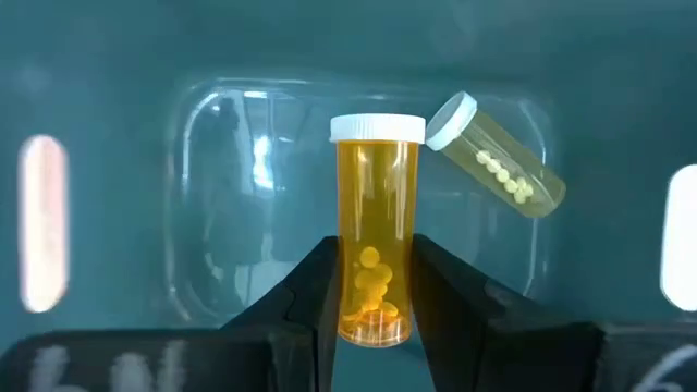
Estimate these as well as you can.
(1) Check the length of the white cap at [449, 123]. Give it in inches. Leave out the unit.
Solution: 1.1
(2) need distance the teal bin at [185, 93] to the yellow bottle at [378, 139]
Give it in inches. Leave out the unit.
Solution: 3.8
